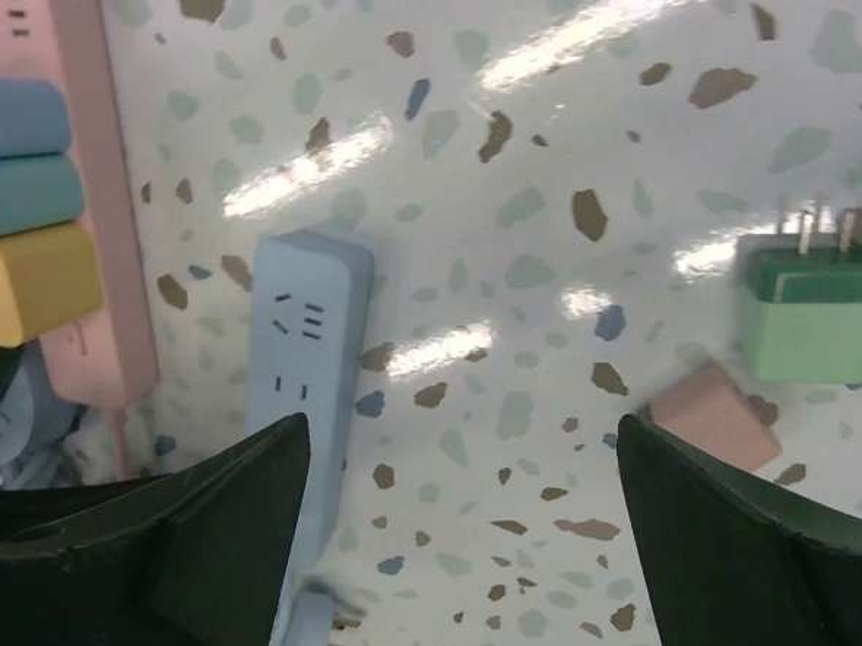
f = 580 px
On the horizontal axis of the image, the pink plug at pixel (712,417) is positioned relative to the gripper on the right.
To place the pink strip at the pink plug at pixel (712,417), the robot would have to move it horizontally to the right in the image.
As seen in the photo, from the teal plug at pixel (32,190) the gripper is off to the right.
